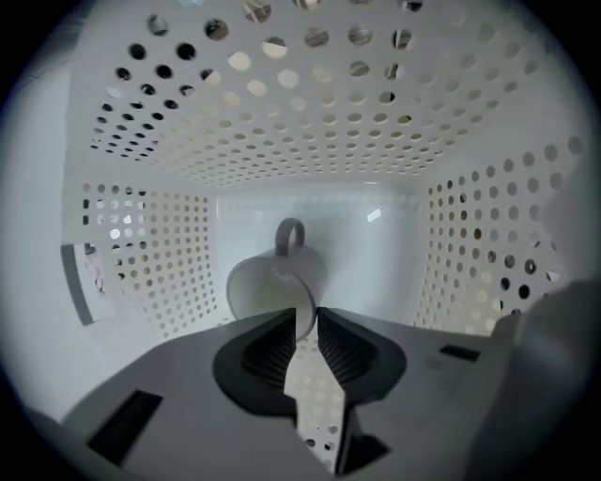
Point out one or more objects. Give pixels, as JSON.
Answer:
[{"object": "white perforated basket", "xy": [310, 123]}]

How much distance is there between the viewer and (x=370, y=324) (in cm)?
7.6
